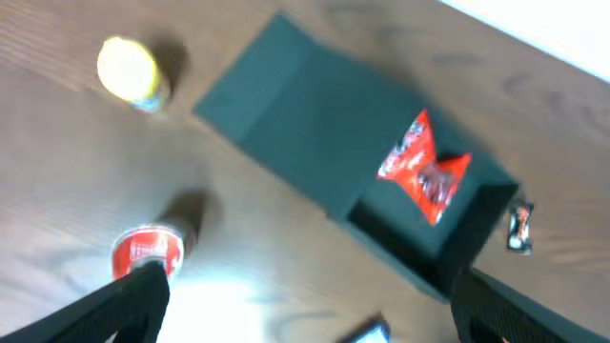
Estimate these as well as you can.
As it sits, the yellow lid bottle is 0.114 m tall.
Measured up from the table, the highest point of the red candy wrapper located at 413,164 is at 0.067 m.
